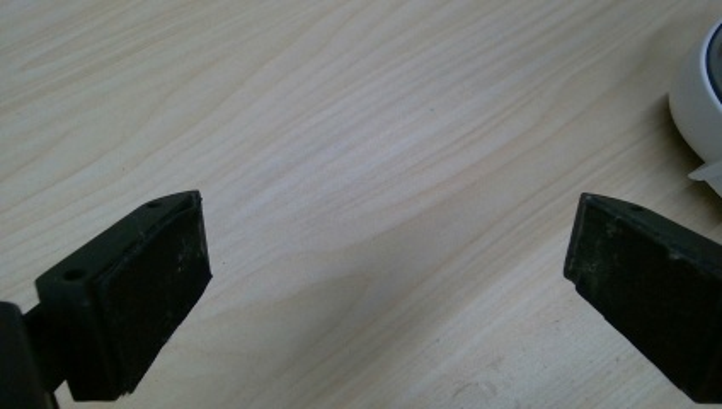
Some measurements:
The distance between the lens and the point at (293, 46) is 19.4 cm.
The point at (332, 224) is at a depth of 16.8 cm.
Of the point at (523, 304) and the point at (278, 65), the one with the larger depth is the point at (278, 65).
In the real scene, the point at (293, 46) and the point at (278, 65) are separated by 1.4 cm, point to point.
